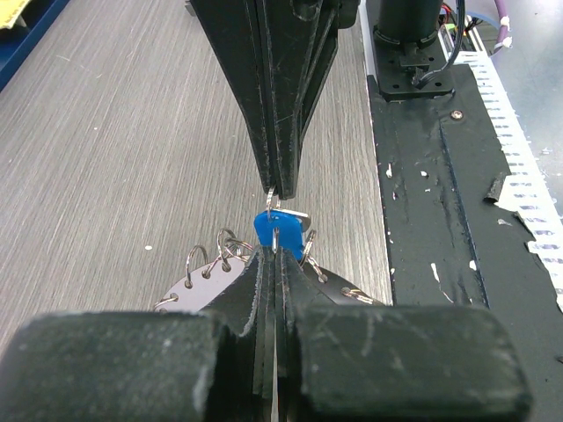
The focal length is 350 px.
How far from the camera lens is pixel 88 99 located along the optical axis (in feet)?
1.30

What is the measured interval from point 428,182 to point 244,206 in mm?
155

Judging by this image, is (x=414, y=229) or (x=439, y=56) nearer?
(x=414, y=229)

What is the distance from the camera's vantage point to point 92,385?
3.0 cm

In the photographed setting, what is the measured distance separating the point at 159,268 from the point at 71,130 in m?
0.21

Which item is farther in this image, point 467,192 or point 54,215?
point 54,215

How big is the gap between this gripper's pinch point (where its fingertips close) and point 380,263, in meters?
0.13

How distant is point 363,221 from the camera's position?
0.27 meters

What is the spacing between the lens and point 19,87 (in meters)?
0.42

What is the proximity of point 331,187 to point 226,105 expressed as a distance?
0.15 meters

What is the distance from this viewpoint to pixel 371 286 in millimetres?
245

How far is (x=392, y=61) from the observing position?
14.19 inches

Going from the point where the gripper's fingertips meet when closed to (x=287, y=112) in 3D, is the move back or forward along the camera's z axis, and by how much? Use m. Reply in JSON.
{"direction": "back", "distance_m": 0.024}

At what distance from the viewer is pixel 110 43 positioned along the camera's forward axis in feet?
1.50

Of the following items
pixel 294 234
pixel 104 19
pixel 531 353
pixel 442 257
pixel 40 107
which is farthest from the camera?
pixel 104 19

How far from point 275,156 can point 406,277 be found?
15.6 cm

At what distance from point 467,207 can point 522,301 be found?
0.08 m

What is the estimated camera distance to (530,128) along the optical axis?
303 mm

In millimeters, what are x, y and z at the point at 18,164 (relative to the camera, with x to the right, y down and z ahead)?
(-271, -49, 350)

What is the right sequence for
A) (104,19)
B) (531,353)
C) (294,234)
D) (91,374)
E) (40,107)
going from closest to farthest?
(91,374)
(294,234)
(531,353)
(40,107)
(104,19)

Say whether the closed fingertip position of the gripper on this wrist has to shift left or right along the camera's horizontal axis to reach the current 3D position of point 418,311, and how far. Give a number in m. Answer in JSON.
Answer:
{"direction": "right", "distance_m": 0.017}

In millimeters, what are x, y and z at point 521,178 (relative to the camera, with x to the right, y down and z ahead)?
(193, -28, 277)

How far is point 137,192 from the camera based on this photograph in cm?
31.4

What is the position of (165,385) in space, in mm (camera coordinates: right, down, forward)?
(-10, 15, 30)

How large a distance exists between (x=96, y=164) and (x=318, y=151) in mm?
218

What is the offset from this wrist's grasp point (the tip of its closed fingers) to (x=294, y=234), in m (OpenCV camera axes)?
(0.009, -0.008, 0.010)

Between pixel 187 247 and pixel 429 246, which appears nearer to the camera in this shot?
pixel 429 246
